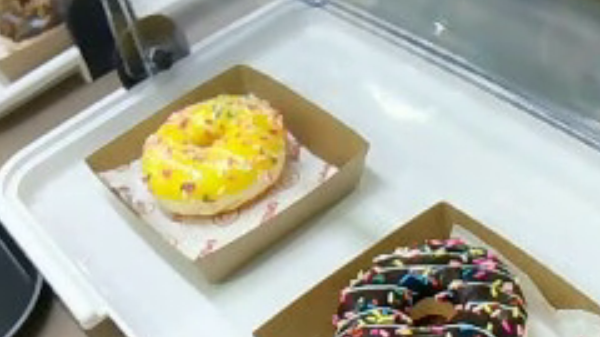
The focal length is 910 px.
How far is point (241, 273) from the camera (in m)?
0.510
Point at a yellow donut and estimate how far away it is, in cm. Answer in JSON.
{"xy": [218, 151], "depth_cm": 51.8}
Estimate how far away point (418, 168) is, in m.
0.548
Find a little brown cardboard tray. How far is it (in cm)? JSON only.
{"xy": [241, 233], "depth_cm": 51.4}
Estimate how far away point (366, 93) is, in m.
0.595
